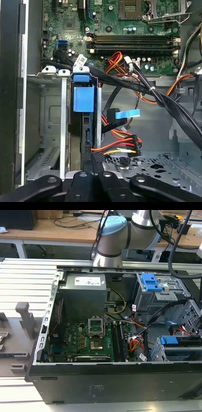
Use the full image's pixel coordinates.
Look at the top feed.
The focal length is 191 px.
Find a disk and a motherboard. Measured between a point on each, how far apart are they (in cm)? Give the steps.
Disk: at (83, 99), depth ≈ 20.0 cm
Motherboard: at (129, 19), depth ≈ 34.1 cm
Gap in the image plane ≈ 16.0 cm
Depth gap = 34.1 - 20.0 = 14.1 cm
Distance = √(gap in the image plane² + depth gap²) = √(16.0² + 14.1²) = 21.3 cm
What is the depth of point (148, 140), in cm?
35.1
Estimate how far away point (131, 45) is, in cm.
33.7
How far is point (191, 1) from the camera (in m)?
0.310
